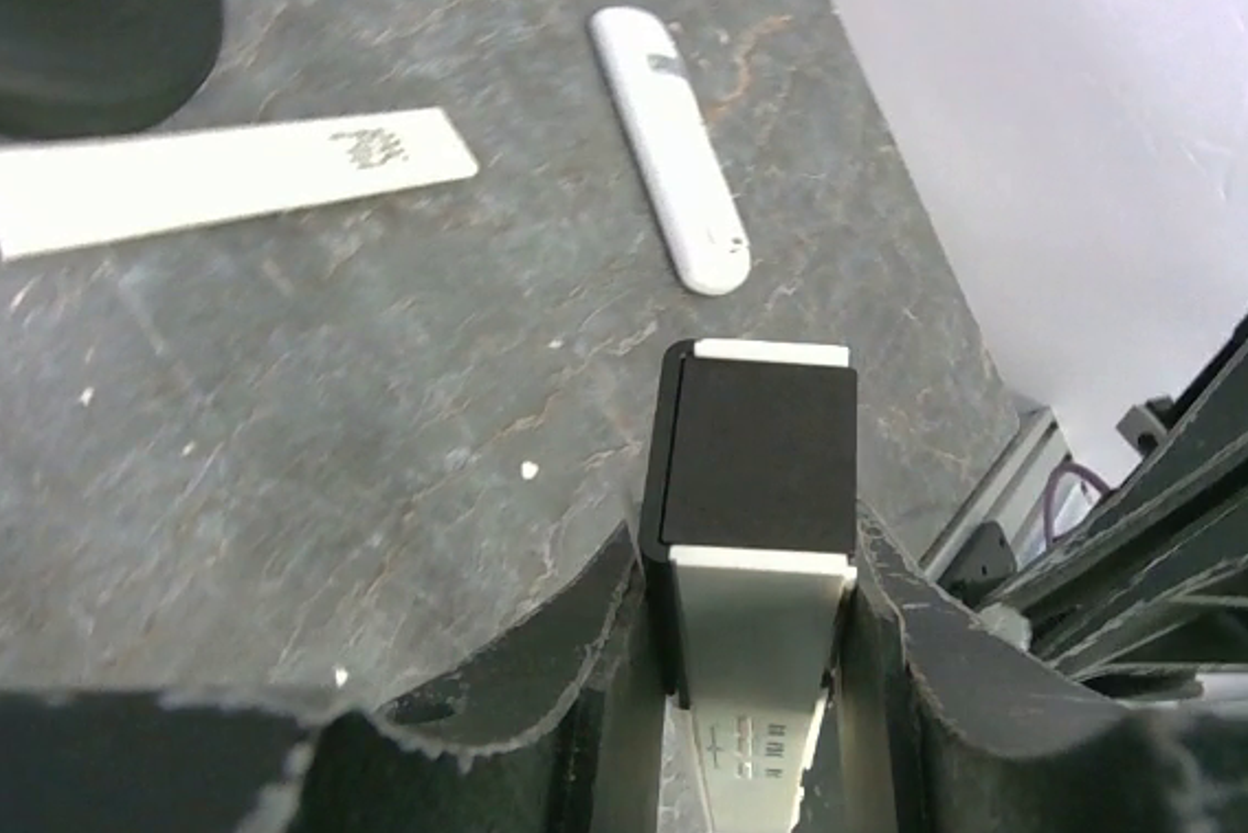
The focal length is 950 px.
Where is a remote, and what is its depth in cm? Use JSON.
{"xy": [638, 51], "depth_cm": 44.4}
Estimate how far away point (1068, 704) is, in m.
0.074
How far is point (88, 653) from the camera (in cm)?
21.6
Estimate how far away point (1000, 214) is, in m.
0.755
